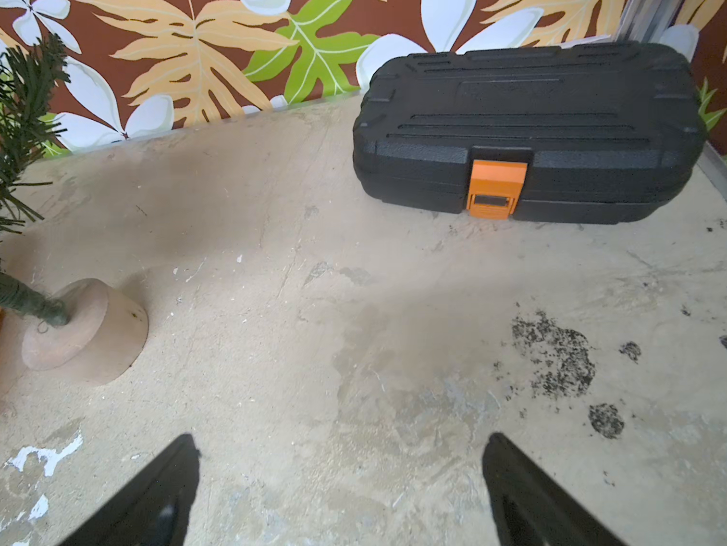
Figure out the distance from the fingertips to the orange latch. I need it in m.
0.222 m
